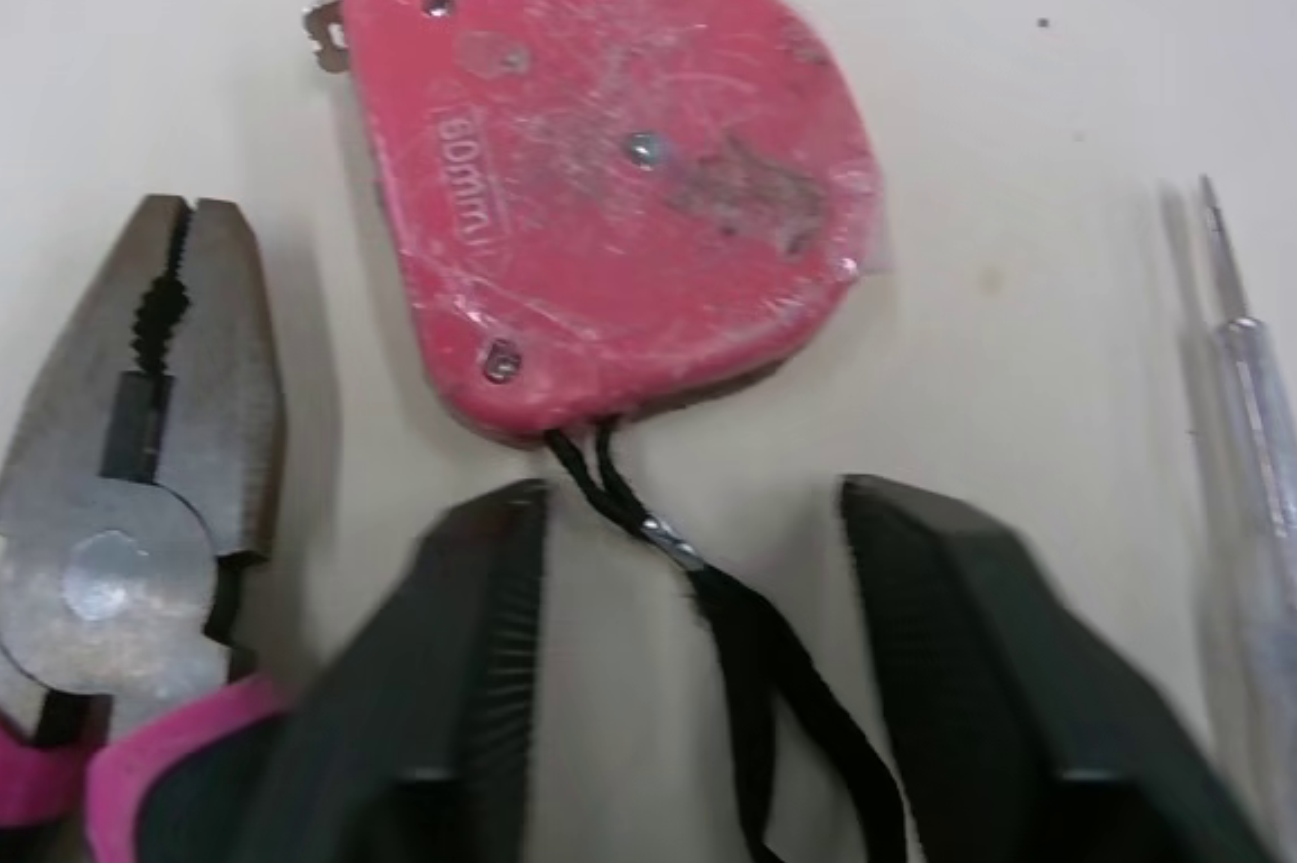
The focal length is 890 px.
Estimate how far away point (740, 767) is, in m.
0.10
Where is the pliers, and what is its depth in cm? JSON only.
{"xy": [127, 475], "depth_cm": 8.9}
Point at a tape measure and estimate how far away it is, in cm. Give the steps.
Pixel: (612, 185)
Endpoints: (391, 227), (858, 109)
Size in pixels = sqrt((858 - 391)^2 + (227 - 109)^2) = 482 px
Real size ≈ 6.1 cm
Depth = focal length * real size / size in pixels = 890 * 6.1 / 482 = 11.3 cm
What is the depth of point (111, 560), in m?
0.09
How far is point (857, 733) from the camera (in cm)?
9.8
